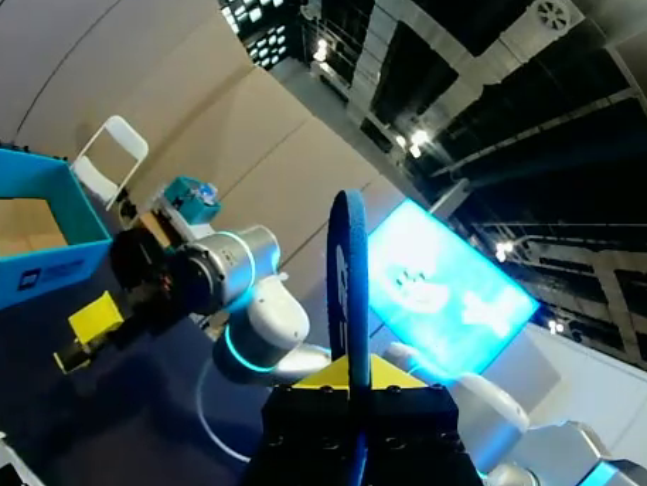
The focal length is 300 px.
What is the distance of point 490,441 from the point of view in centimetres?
22.0

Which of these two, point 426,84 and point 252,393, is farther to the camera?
point 426,84

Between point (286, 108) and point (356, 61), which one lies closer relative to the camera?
point (286, 108)

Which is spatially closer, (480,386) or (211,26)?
(480,386)

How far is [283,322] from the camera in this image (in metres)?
0.428

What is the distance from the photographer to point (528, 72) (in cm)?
335.1

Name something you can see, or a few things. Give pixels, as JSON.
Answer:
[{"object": "insole", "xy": [351, 265]}, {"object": "shoebox", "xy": [29, 234]}]

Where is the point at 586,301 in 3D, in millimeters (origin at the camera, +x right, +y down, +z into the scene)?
(6713, 1561, 5408)

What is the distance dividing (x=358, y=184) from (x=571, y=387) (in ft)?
7.971

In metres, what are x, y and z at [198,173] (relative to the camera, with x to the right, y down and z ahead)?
(-1.064, -0.573, 2.333)

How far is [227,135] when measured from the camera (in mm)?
2346

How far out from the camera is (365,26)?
17.037ft

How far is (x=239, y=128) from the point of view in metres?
2.344

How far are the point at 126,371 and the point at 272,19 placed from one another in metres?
8.181

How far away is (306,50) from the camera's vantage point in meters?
7.642

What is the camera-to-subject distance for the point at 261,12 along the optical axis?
560.6 centimetres

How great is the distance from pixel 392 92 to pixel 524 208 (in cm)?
416.1

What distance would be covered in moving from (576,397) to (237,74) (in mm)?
4031
